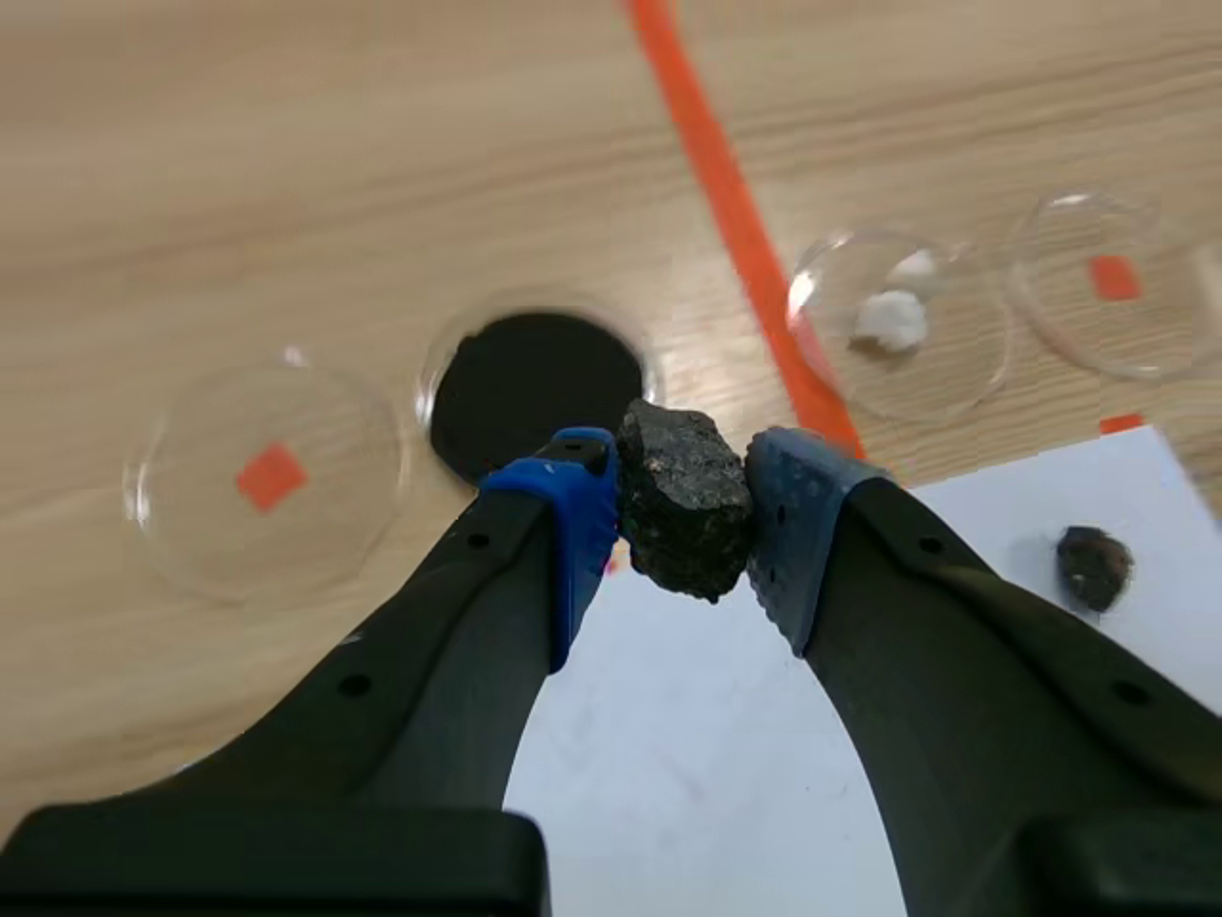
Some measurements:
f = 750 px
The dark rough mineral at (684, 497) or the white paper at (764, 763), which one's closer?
the dark rough mineral

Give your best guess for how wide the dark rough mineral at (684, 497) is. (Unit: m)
0.026 meters

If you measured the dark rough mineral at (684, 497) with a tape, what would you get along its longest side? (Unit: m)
0.040 meters

